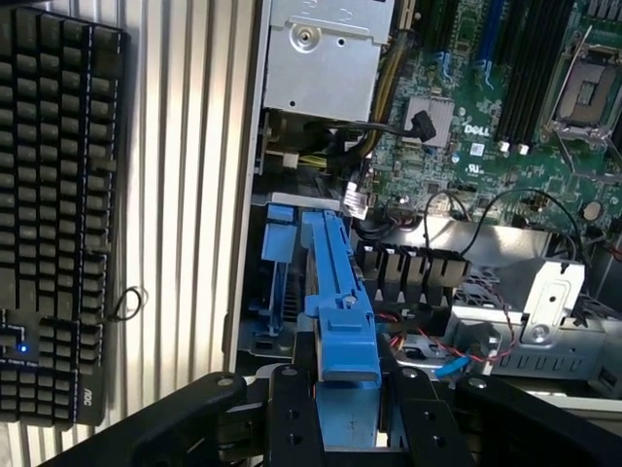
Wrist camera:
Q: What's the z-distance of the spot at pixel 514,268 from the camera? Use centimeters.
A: 38.3 cm
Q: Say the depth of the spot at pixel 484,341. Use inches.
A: 12.0 in
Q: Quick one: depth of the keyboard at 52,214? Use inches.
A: 14.6 in
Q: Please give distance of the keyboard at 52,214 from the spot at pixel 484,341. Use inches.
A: 16.2 in
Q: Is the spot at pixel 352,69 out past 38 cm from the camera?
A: no
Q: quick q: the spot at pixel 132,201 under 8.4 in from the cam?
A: no
